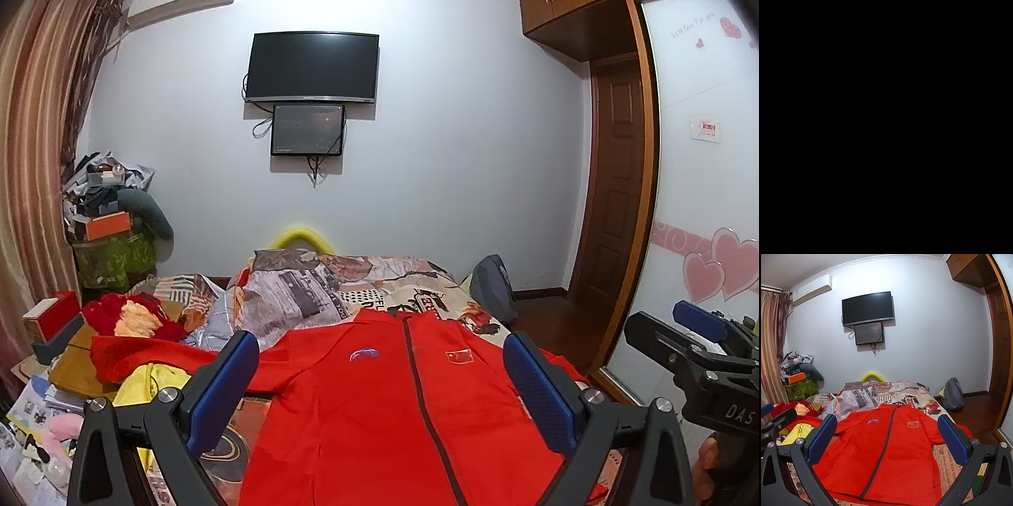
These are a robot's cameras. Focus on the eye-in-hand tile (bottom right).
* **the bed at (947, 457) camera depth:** 330 millimetres
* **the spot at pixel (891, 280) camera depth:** 1285 millimetres
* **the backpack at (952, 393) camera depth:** 1477 millimetres
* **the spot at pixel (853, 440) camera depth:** 472 millimetres
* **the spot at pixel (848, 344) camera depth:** 1615 millimetres
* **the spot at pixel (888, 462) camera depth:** 322 millimetres
